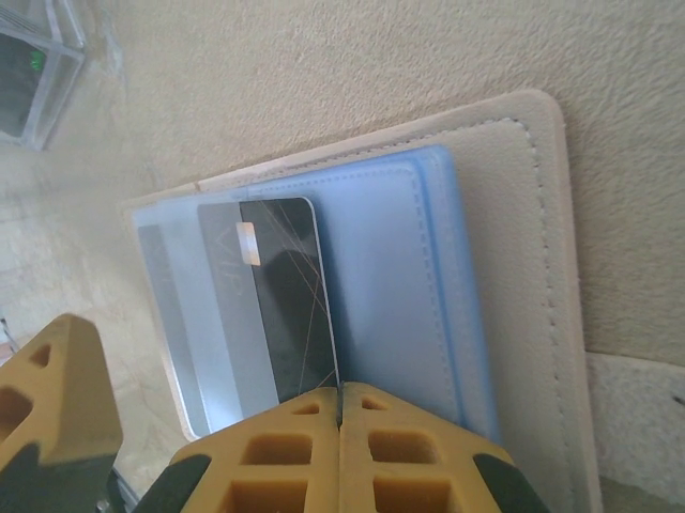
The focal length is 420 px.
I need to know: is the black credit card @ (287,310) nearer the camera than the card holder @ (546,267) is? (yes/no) No
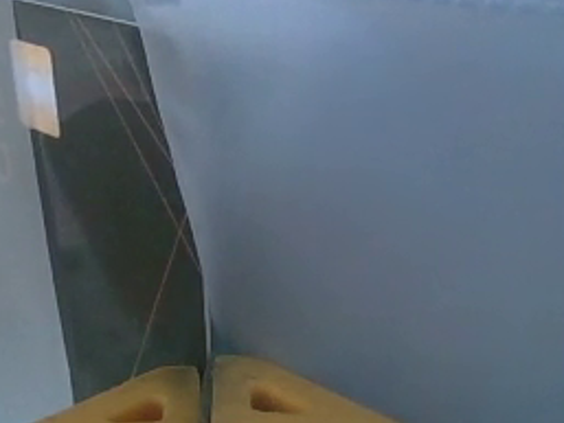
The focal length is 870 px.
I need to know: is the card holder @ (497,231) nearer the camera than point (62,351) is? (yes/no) Yes
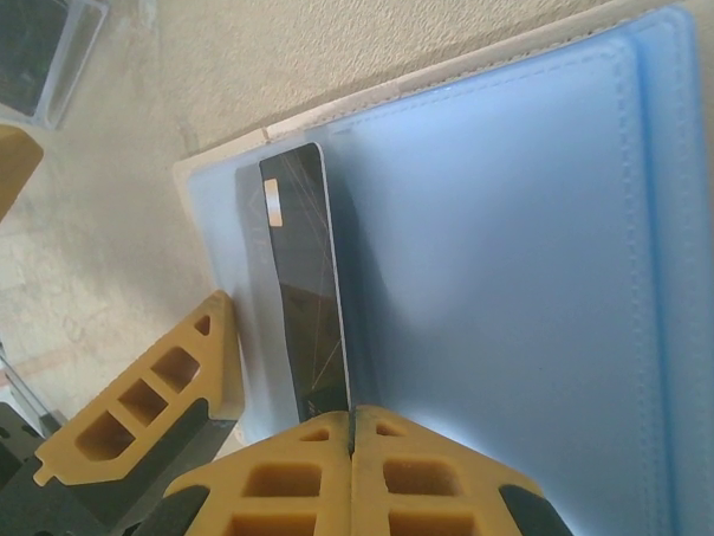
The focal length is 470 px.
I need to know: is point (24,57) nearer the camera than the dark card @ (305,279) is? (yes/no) No
